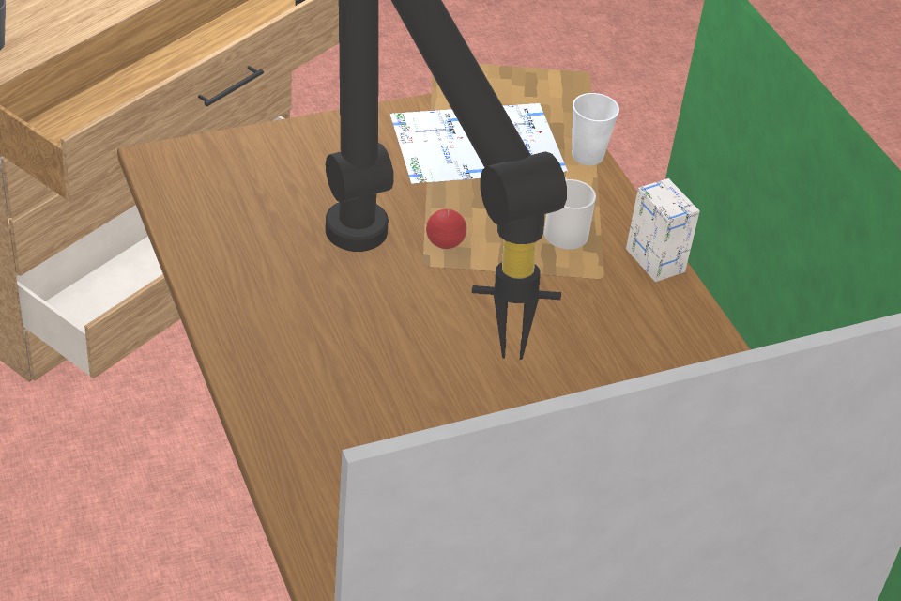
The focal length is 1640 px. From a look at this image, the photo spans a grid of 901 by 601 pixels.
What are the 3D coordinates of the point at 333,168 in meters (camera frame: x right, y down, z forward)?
(-0.197, -0.222, 2.768)

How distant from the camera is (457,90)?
7.516 feet

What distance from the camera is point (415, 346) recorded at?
8.837 feet

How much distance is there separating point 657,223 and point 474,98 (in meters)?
0.623

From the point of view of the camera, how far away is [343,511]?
1.890 m

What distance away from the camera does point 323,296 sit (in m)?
2.761

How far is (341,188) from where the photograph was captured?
2.760m

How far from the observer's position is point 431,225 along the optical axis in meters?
2.837

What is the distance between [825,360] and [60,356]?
7.446 feet

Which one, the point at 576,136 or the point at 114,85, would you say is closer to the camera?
the point at 576,136

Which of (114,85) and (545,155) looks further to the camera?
(114,85)

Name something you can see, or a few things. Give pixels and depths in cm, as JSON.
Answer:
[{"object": "cup", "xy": [592, 127], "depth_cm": 299.6}]

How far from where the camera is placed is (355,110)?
2680 mm

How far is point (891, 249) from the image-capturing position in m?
2.891

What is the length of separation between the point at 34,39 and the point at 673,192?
1410 mm

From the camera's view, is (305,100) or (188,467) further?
(305,100)

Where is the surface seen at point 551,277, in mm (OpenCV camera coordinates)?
(175, -40, 2840)

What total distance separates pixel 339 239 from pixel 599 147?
1.773 feet
